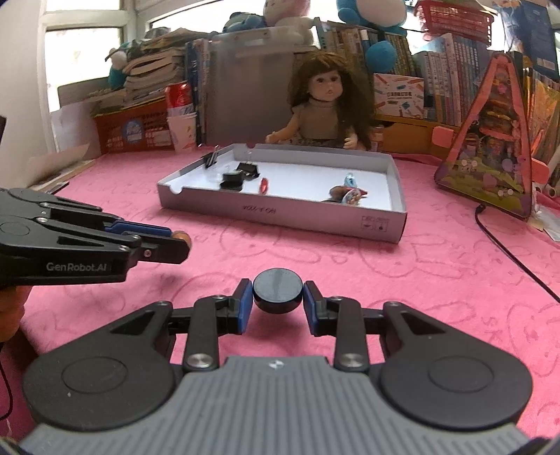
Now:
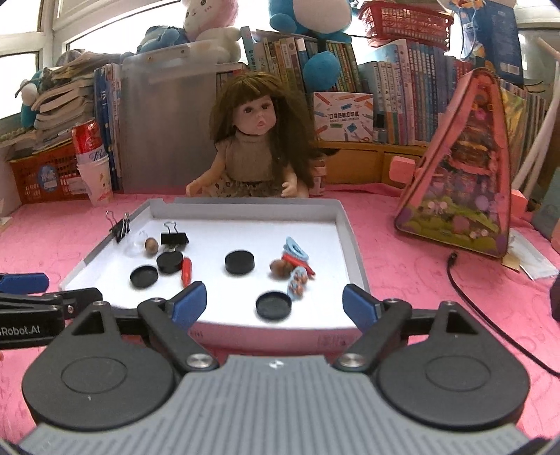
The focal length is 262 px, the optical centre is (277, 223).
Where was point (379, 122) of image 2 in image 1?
[429, 102]
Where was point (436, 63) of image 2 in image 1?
[479, 56]
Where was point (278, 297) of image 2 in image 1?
hidden
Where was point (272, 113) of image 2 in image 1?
[339, 84]
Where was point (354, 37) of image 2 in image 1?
[409, 31]
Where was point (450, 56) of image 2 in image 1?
[491, 50]
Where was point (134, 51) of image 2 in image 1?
[219, 31]
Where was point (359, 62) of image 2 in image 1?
[413, 52]
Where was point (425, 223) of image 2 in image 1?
[460, 179]
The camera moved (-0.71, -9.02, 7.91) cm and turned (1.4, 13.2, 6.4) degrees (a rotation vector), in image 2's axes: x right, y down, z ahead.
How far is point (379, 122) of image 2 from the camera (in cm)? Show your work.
Same point in image 1: (429, 102)
Lens distortion: too large to triangulate
Depth by eye ≈ 46.0 cm
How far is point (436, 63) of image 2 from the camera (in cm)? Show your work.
Same point in image 1: (479, 56)
Lens distortion: too large to triangulate
Depth by eye ≈ 40.6 cm
